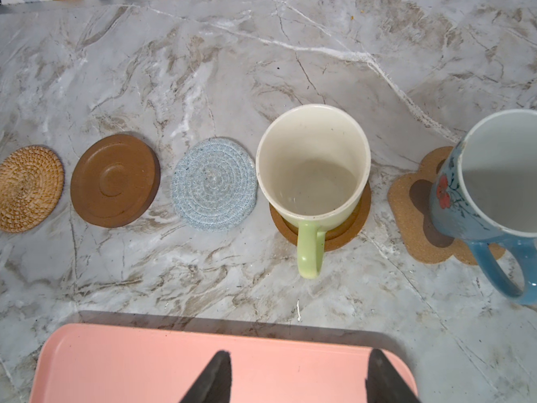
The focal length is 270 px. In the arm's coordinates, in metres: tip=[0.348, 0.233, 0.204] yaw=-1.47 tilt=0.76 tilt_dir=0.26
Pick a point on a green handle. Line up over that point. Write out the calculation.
Green handle: at (311, 237)
Where the gripper would land: (324, 316)
Offset right in the image ≈ -0.001 m
Offset up in the image ≈ 0.056 m
Image right, in the arm's axes = (cos(yaw), sin(yaw)) = (cos(-1.47), sin(-1.47)) = (0.101, -0.995)
Image up, in the arm's axes = (-sin(yaw), cos(yaw)) = (0.995, 0.101)
Move = offset right × image right + offset up × image up = -0.001 × (0.101, -0.995) + 0.056 × (0.995, 0.101) = (0.056, 0.007) m
New position = tip + move = (0.348, 0.233) + (0.056, 0.007) = (0.404, 0.240) m
Length of the move = √(0.056² + 0.007²) = 0.056 m
Lined up to begin with (within 0.02 m)? 0.056 ≥ 0.02, so no
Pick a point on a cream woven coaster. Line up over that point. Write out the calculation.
Cream woven coaster: at (23, 192)
Where the gripper would land: (324, 316)
Offset right in the image ≈ -0.374 m
Offset up in the image ≈ 0.138 m
Image right, in the arm's axes = (cos(yaw), sin(yaw)) = (cos(-1.47), sin(-1.47)) = (0.101, -0.995)
Image up, in the arm's axes = (-sin(yaw), cos(yaw)) = (0.995, 0.101)
Move = offset right × image right + offset up × image up = -0.374 × (0.101, -0.995) + 0.138 × (0.995, 0.101) = (0.100, 0.386) m
New position = tip + move = (0.348, 0.233) + (0.100, 0.386) = (0.448, 0.619) m
Length of the move = √(0.100² + 0.386²) = 0.399 m
Lined up to begin with (within 0.02 m)? 0.399 ≥ 0.02, so no
